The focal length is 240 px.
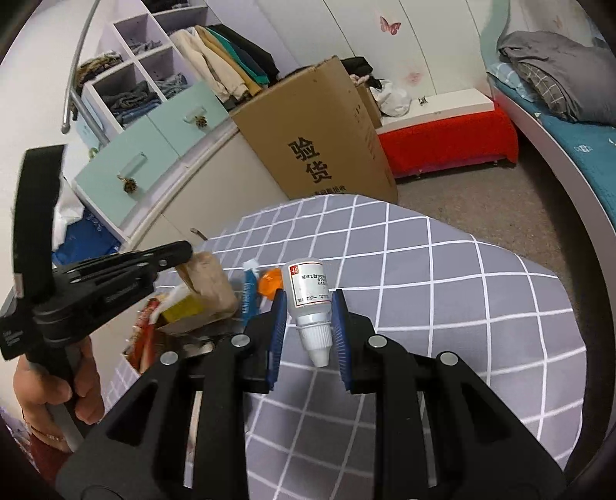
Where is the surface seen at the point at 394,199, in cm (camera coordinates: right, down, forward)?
(43.6, -19.2, 116.2)

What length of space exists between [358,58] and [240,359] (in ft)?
4.696

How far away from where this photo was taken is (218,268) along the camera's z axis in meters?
0.206

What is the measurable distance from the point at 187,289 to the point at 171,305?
1.13 inches

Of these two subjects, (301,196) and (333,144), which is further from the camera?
(301,196)

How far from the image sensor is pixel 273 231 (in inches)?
11.83

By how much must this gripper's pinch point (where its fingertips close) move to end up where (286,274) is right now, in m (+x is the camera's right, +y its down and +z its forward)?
(-0.014, -0.017, -0.003)

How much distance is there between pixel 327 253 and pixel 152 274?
0.505ft

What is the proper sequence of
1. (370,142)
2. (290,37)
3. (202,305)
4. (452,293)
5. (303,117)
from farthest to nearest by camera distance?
(290,37) > (370,142) > (303,117) > (202,305) > (452,293)

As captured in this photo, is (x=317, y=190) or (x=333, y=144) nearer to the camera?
(x=333, y=144)

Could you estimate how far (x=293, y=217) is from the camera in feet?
0.983

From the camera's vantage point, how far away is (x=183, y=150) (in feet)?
2.640

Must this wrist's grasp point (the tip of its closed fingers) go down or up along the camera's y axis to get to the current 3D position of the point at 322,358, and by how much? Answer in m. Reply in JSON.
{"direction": "down", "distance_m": 0.023}

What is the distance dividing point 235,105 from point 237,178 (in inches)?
17.32

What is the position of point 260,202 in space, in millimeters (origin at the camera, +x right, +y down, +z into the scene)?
(-216, -153, 1022)

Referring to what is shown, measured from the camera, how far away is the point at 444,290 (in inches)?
5.53

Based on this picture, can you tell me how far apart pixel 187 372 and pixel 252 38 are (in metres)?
1.616

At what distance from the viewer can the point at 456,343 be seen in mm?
113

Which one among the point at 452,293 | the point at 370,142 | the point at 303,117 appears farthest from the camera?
the point at 370,142

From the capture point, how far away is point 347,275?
0.640ft

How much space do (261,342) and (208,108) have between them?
1.107 metres

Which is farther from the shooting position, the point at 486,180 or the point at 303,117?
the point at 486,180

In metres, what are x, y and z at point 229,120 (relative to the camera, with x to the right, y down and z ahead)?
(-0.391, -0.565, 1.012)

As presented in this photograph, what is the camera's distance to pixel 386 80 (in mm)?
1089

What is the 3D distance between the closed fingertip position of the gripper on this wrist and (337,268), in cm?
8.1

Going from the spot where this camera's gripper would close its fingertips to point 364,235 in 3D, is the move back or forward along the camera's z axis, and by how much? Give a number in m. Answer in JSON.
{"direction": "forward", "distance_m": 0.087}

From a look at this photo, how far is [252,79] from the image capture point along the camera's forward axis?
945 millimetres
